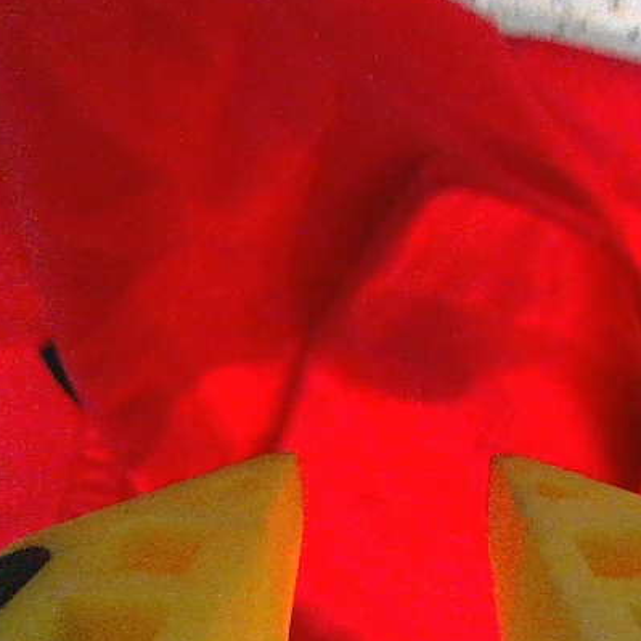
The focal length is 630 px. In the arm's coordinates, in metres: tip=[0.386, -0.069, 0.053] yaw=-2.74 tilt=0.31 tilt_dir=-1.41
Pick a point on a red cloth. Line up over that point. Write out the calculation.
Red cloth: pixel (359, 232)
Where the gripper would land: (383, 405)
Offset right in the image ≈ -0.004 m
Offset up in the image ≈ 0.034 m
Image right, in the arm's axes = (cos(yaw), sin(yaw)) = (cos(-2.74), sin(-2.74)) = (-0.920, -0.391)
Image up, in the arm's axes = (-sin(yaw), cos(yaw)) = (0.391, -0.920)
Move = offset right × image right + offset up × image up = -0.004 × (-0.920, -0.391) + 0.034 × (0.391, -0.920) = (0.017, -0.030) m
Goal = tip + move = (0.386, -0.069) + (0.017, -0.030) = (0.403, -0.099) m
Length of the move = √(0.017² + (-0.030)²) = 0.034 m
Lined up to begin with (within 0.02 m)? 0.034 ≥ 0.02, so no
